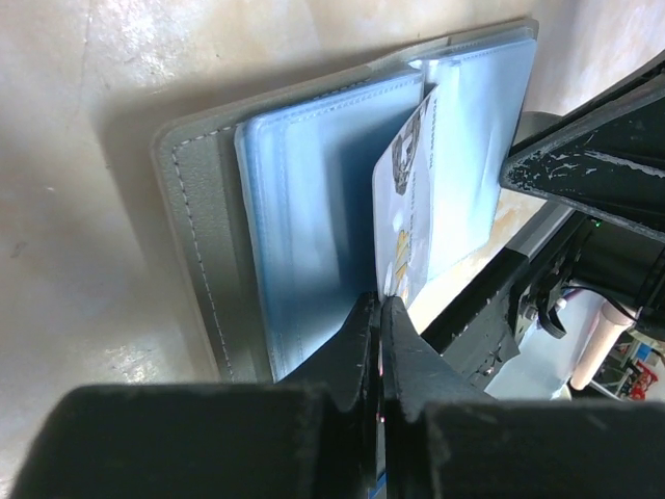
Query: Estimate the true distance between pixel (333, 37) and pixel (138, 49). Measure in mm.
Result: 47 mm
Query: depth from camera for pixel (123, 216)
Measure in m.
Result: 0.097 m
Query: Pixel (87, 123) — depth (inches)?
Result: 3.3 in
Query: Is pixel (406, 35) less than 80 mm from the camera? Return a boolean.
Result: false
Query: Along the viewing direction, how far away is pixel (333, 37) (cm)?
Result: 11.2 cm
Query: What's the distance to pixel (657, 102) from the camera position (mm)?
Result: 144 mm
